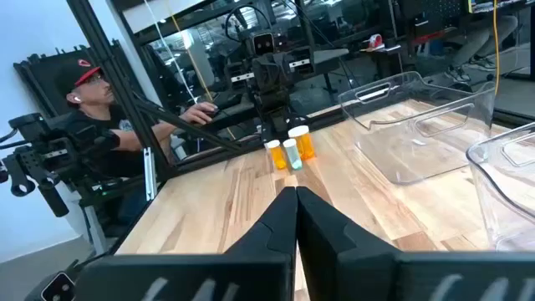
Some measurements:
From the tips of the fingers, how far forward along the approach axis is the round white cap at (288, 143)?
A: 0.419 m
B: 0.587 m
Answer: A
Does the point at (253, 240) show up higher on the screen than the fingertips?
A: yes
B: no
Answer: B
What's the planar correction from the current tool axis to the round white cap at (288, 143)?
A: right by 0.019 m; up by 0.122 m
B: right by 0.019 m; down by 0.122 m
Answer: B
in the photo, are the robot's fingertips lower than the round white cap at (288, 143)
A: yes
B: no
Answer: A
